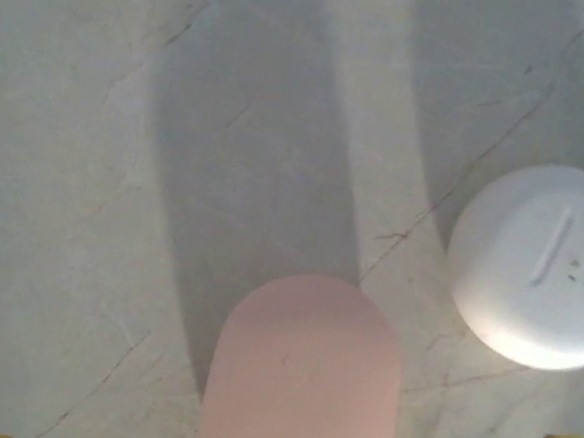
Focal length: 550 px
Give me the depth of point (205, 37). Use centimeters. about 15.0cm
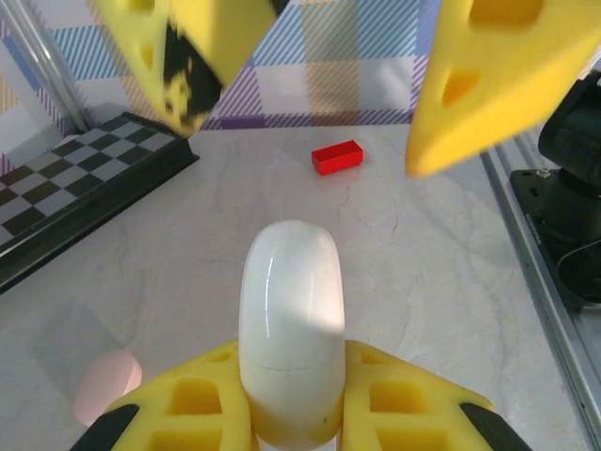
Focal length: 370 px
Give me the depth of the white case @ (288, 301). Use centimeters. about 6.2cm
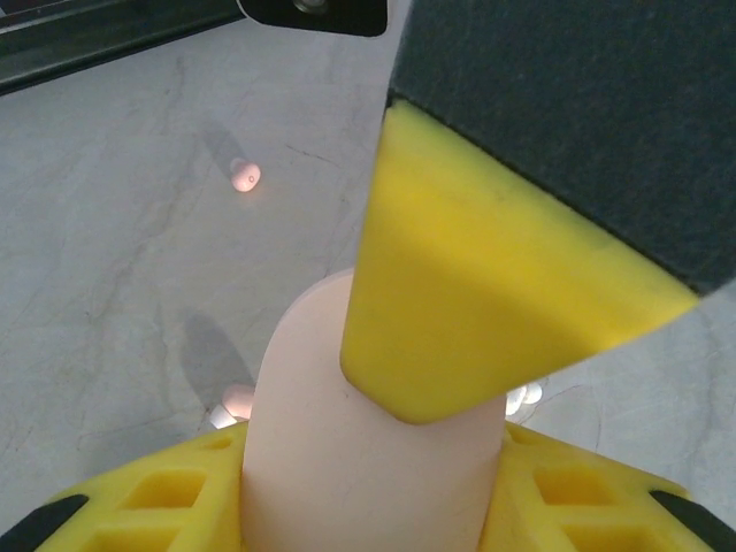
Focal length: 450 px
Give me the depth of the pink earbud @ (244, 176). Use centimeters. about 29.0cm
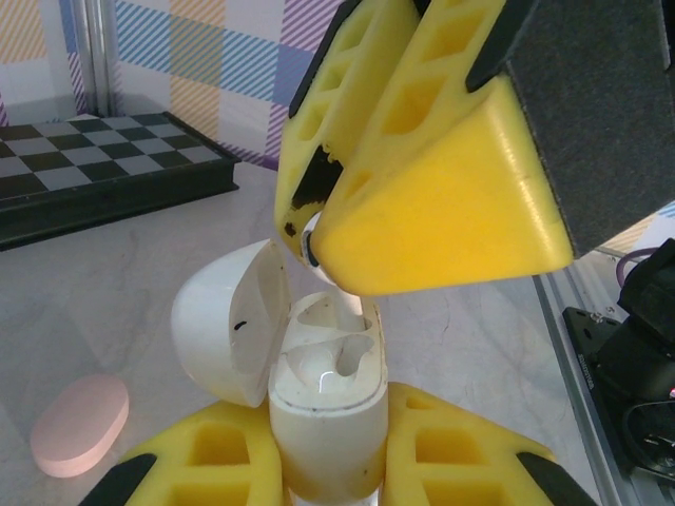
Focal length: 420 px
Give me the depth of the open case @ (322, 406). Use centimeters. about 6.1cm
